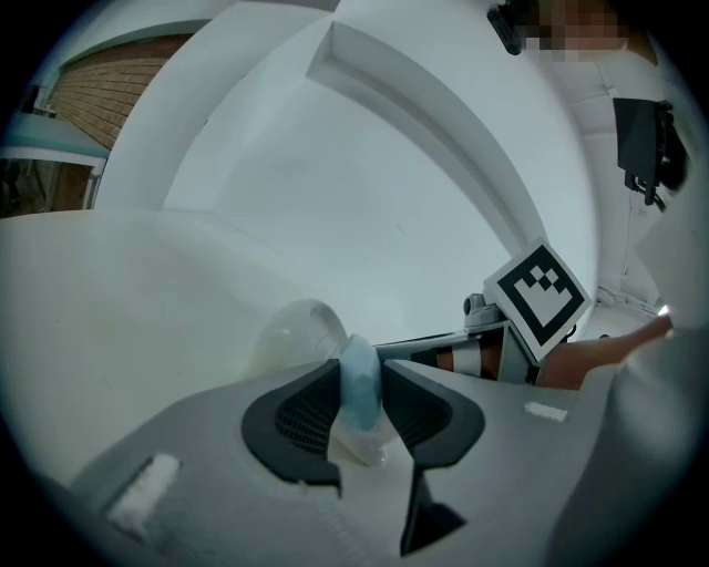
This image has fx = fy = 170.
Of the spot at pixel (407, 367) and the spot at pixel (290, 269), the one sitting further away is the spot at pixel (290, 269).
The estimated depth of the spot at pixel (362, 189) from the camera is 48.3 cm.
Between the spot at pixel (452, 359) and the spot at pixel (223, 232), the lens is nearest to the spot at pixel (452, 359).
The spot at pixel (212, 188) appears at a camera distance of 34.8 cm.
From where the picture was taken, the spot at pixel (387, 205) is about 51.1 cm away.
